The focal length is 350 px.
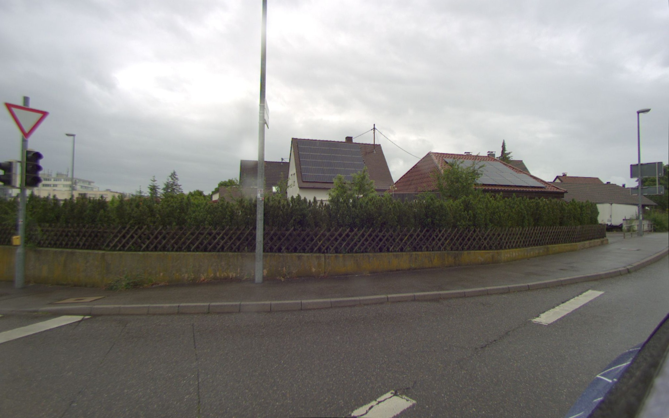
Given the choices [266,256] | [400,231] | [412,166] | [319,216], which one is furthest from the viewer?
[412,166]

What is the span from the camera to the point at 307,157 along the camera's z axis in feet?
106

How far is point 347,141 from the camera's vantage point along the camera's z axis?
35.1 m

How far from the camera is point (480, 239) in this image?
9668 millimetres

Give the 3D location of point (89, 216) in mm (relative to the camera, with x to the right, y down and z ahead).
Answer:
(-5781, 273, 8292)

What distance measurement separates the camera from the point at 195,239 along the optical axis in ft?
25.8

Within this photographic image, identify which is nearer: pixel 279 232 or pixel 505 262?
pixel 279 232

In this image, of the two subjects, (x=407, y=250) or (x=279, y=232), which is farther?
(x=407, y=250)

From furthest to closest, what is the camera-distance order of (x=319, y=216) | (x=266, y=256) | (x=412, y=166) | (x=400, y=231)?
(x=412, y=166), (x=400, y=231), (x=319, y=216), (x=266, y=256)

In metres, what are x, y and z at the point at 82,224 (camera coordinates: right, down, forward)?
(-5.93, 0.46, 8.26)

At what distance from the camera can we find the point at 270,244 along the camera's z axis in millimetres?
7827

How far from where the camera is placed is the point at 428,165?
21381 millimetres

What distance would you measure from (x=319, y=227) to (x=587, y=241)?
419 inches

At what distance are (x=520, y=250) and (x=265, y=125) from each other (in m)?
7.69

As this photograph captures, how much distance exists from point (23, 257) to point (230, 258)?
5365 mm

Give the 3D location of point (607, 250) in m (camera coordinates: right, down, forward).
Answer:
(9.40, 1.50, 11.74)

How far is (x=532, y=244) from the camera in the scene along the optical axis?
432 inches

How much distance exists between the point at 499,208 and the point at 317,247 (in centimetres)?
547

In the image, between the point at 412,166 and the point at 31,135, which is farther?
the point at 412,166

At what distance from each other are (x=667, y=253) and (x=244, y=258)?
44.9 feet

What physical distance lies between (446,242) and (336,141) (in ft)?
88.2

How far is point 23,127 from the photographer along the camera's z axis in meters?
7.96

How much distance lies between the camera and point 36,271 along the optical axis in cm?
844
